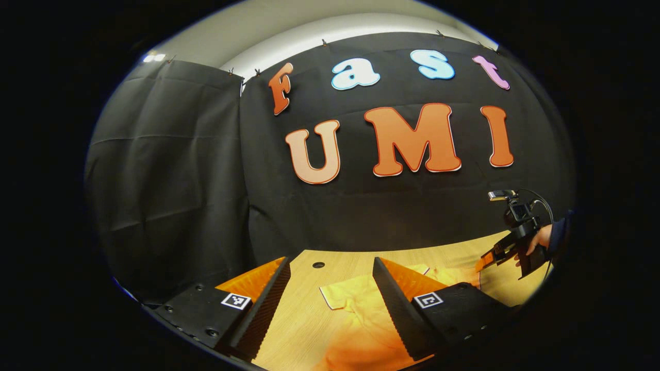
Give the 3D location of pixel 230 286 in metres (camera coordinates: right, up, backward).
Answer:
(-0.070, -0.076, -0.080)

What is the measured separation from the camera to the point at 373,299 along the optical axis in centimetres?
37.1

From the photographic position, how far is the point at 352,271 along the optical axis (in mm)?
571

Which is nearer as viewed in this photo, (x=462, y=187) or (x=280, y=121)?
(x=462, y=187)

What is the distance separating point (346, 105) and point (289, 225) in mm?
773

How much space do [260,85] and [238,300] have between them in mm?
1159

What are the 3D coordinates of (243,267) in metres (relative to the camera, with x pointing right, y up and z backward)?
(-0.518, -0.521, -0.782)

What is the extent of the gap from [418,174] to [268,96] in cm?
94.4

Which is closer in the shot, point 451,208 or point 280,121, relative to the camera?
point 451,208

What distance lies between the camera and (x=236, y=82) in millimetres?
844

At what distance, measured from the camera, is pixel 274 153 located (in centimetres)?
83.9

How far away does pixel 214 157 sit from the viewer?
74.9cm

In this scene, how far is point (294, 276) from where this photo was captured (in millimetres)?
574

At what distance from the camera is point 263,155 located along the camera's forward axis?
0.86 m

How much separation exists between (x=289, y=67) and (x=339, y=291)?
128.5 centimetres

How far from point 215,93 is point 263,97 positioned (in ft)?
1.23

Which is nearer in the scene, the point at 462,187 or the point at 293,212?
the point at 462,187

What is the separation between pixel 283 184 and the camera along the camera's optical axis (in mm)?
860

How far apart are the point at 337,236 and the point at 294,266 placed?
27.6 centimetres

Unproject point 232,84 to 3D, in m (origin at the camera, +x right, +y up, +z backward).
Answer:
(-0.724, 0.889, -0.819)

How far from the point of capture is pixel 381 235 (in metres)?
0.72
